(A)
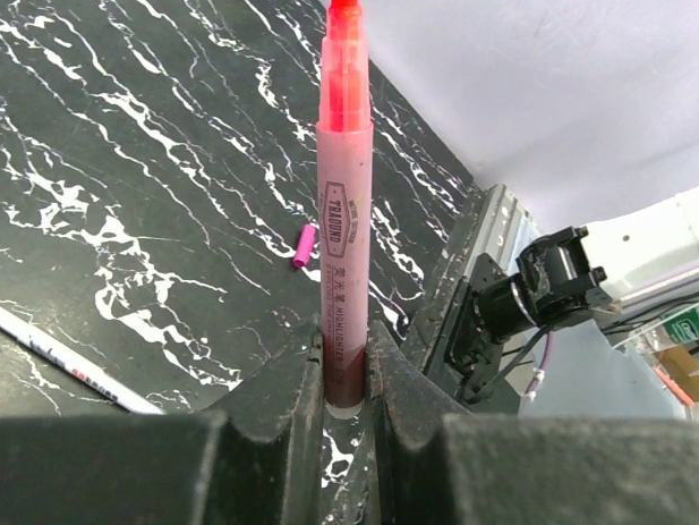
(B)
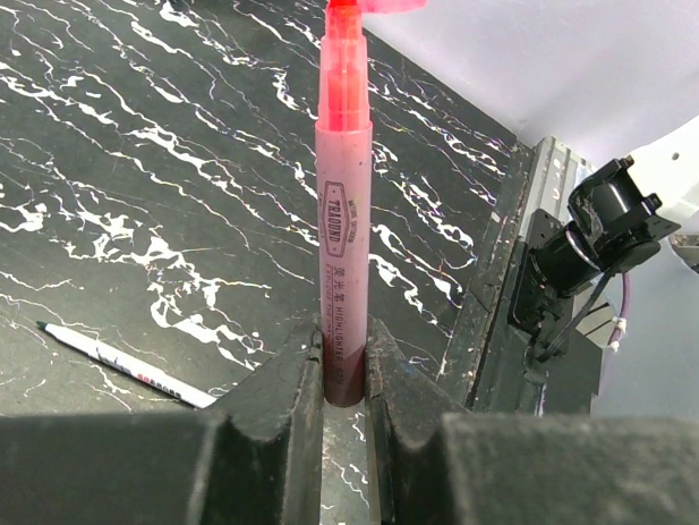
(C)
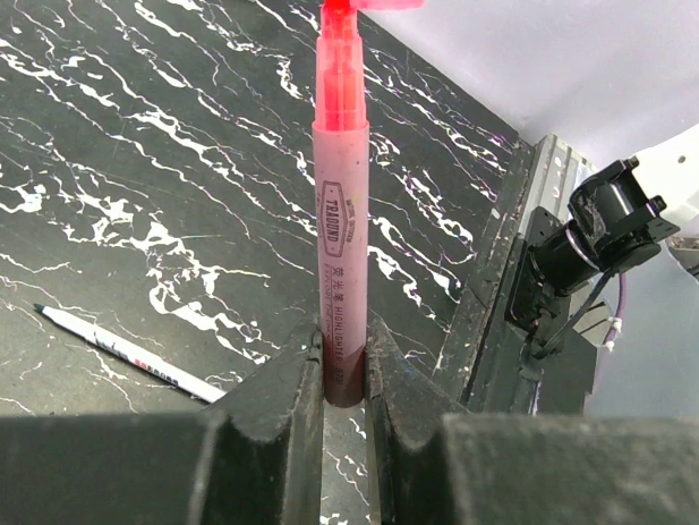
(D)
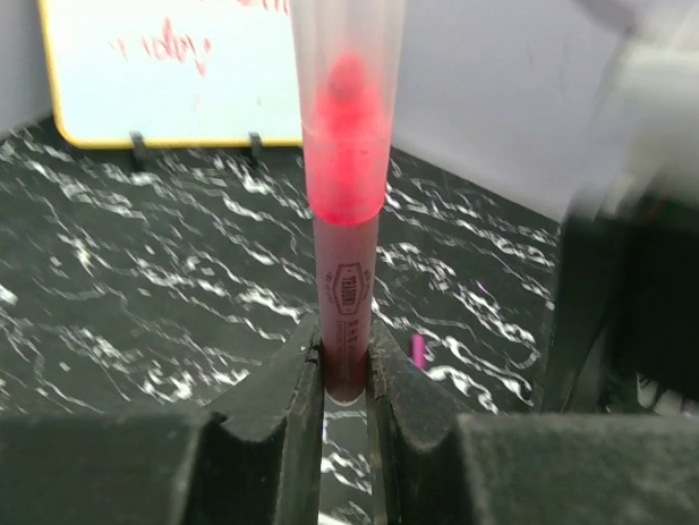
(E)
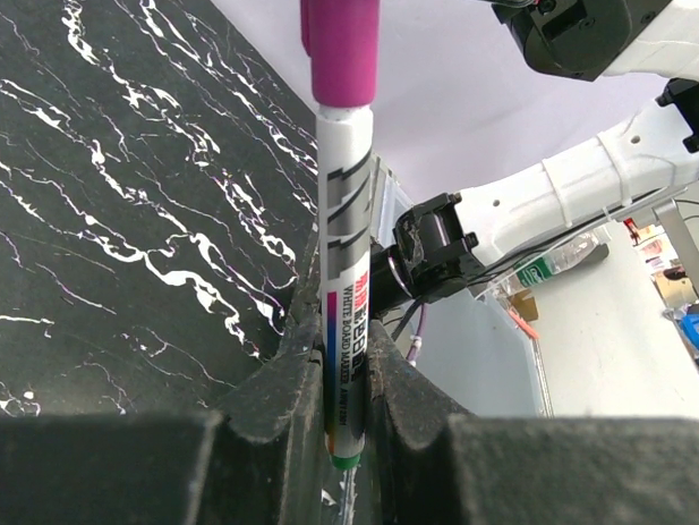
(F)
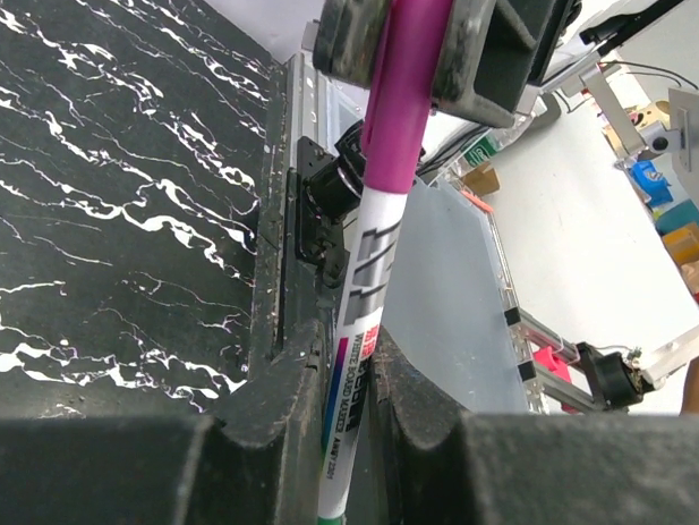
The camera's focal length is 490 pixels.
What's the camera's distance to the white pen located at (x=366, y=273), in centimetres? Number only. 10.4
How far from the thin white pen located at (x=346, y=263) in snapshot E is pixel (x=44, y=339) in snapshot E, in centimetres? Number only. 24.6
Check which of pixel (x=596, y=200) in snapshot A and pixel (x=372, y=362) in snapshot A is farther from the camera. pixel (x=596, y=200) in snapshot A
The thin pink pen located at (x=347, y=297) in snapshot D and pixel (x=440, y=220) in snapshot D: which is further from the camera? pixel (x=440, y=220) in snapshot D
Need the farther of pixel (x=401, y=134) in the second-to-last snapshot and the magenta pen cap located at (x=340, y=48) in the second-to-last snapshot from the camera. pixel (x=401, y=134) in the second-to-last snapshot
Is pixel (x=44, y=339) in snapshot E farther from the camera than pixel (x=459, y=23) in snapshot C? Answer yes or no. No
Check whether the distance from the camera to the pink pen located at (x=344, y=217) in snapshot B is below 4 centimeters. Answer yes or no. No
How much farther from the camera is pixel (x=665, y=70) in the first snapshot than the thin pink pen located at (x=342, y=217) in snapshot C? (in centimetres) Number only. 50.7
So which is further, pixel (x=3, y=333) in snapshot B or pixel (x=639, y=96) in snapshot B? pixel (x=639, y=96) in snapshot B
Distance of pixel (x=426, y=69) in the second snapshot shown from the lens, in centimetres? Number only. 70.6
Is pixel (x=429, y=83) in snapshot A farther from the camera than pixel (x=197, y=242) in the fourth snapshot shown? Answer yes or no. Yes
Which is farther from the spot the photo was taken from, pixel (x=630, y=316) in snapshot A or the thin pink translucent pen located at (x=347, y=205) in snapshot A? pixel (x=630, y=316) in snapshot A
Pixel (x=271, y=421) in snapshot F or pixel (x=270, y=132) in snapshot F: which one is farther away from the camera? pixel (x=270, y=132) in snapshot F
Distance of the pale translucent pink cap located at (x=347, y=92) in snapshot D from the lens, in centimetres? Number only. 8.3
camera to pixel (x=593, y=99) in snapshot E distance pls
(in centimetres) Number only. 66.5
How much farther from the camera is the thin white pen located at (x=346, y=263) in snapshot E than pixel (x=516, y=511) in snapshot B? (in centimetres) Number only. 6.9
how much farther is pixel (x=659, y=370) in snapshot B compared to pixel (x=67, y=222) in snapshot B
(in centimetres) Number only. 20.3
